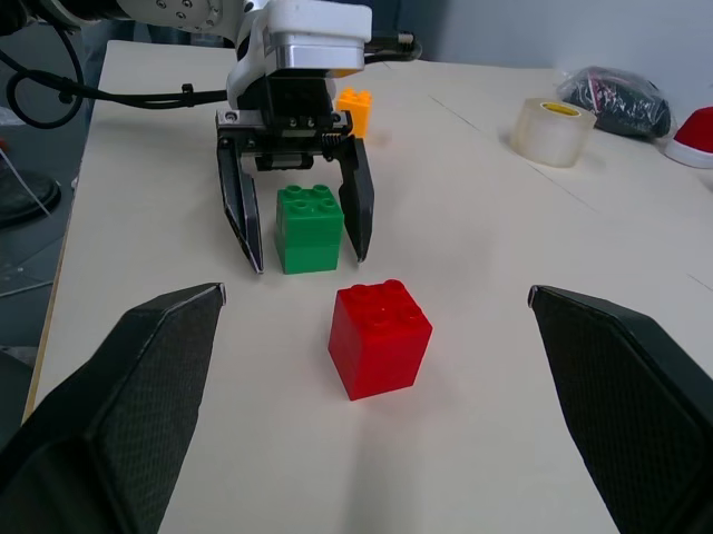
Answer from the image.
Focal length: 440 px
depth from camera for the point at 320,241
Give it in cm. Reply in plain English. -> From where the picture was taken, the point at 320,241 is about 23.9 centimetres away.
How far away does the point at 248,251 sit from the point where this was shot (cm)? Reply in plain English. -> Seen from the camera, the point at 248,251 lies at a depth of 23.4 centimetres.
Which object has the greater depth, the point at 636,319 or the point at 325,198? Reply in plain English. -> Of the point at 636,319 and the point at 325,198, the camera is farther from the point at 325,198.
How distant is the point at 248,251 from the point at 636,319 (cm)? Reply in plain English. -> The direct distance between the point at 636,319 and the point at 248,251 works out to 19.2 centimetres.
